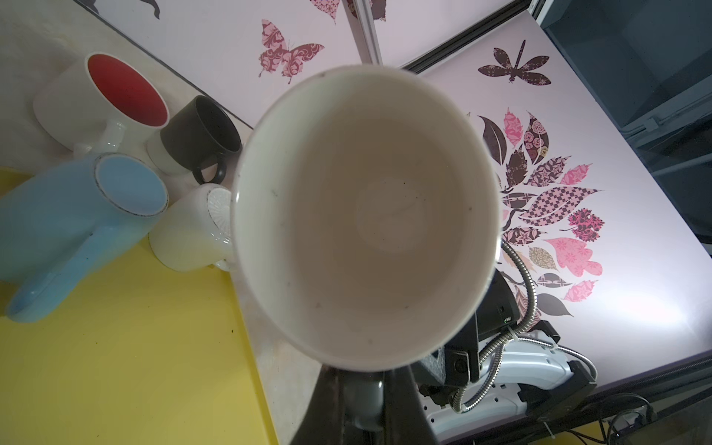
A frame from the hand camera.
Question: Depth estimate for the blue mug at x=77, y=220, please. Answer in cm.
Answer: 18.0 cm.

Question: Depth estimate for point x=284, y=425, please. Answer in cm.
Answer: 37.7 cm.

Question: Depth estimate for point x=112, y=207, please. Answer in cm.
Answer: 18.4 cm.

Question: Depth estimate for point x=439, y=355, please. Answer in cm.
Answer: 16.4 cm.

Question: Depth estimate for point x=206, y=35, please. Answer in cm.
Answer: 52.4 cm.

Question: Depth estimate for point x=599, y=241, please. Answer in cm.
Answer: 68.3 cm.

